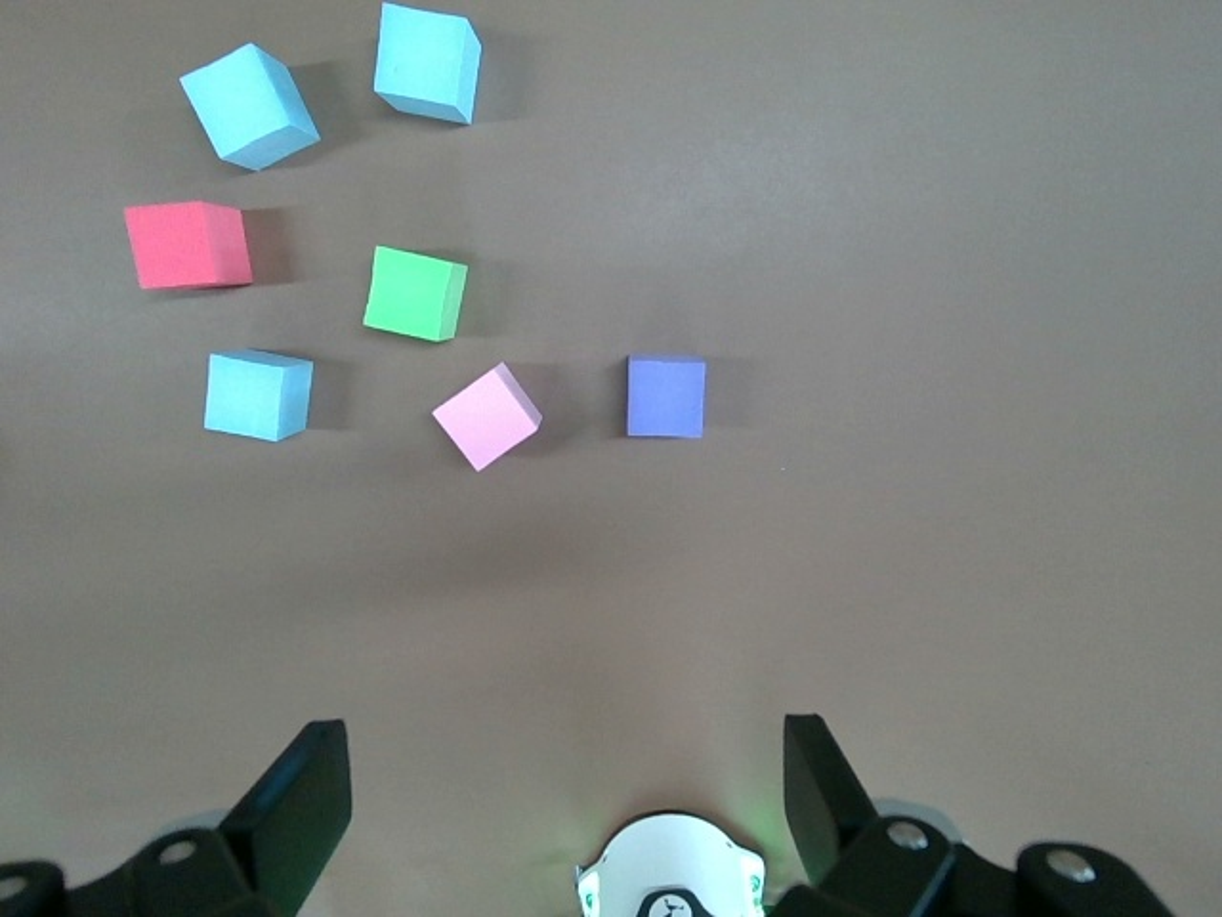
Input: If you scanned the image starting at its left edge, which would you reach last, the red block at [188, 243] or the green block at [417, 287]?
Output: the green block
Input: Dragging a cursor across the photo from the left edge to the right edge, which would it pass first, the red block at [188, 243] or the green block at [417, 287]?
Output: the red block
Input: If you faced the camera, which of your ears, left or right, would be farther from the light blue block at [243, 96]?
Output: left
